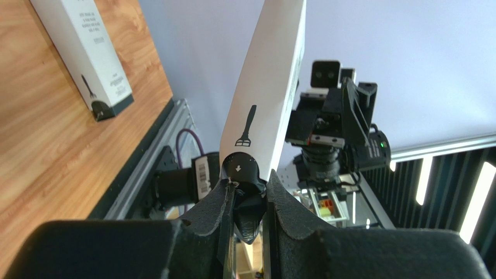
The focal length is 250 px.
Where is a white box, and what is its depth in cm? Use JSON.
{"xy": [69, 16], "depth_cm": 25.4}
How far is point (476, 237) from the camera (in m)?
2.327
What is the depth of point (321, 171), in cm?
37.3
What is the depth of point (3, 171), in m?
0.198
